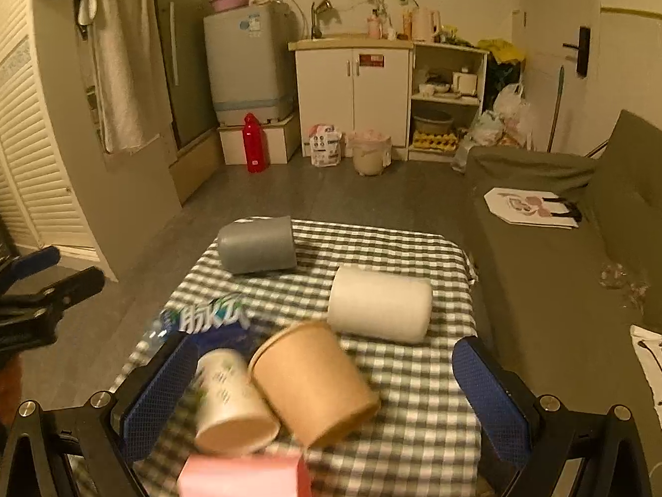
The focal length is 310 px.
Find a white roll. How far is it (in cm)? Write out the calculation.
Position in the image: (369, 304)
Edge pixels: (330, 296), (430, 313)
Apparent span = sqrt((430 - 330)**2 + (313 - 296)**2) = 101 px
True span ~ 10.1 cm
Depth = focal length * true span / apparent span = 310 * 10.1 / 101 = 31.0 cm
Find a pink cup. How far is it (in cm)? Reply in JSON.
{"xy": [250, 490], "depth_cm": 15.9}
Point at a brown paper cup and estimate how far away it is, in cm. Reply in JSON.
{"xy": [311, 382], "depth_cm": 21.5}
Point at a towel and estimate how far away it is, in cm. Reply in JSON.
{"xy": [126, 41], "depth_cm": 87.0}
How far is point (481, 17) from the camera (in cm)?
149.0
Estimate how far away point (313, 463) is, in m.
0.221
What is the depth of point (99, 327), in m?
0.937
